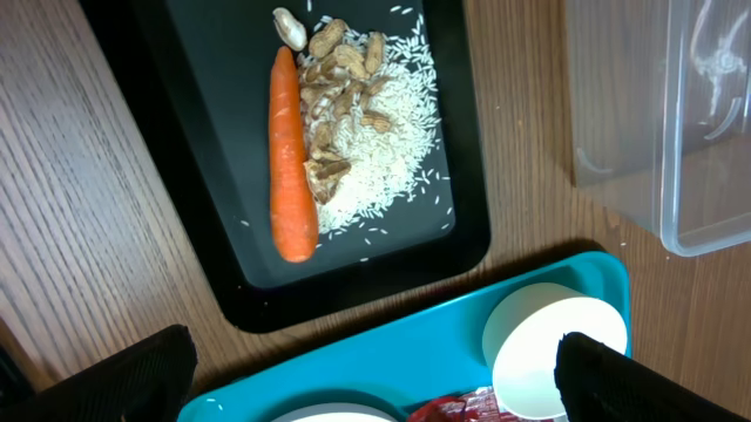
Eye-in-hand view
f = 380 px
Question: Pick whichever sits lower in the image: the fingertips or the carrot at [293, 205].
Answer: The fingertips are lower in the image.

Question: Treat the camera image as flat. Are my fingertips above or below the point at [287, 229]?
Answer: In the camera image, the fingertips are below the point at [287, 229].

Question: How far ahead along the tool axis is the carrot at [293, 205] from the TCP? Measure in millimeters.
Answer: 149 mm.

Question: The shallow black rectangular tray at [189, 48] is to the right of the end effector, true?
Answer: No.

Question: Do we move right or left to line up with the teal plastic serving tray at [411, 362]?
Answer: Hmm, right.

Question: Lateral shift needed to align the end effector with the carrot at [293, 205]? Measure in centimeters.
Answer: 5.2 cm left or so.

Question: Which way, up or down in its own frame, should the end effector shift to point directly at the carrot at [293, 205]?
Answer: To aim directly at the carrot at [293, 205], the end effector must shift, in its own frame, down.

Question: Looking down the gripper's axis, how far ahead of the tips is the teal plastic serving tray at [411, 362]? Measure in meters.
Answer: Approx. 0.176 m.

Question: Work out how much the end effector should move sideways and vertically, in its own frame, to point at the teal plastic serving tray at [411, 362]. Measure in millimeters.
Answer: In the gripper's own frame, pointing the fingers straight at the teal plastic serving tray at [411, 362] calls for a shift of 32 mm right and 199 mm down.

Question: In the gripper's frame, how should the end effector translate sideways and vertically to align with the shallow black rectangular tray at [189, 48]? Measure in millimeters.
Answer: The gripper should go 111 mm left and 61 mm up.

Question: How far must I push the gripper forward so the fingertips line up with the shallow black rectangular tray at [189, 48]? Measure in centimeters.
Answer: The shallow black rectangular tray at [189, 48]: 17.4 cm.

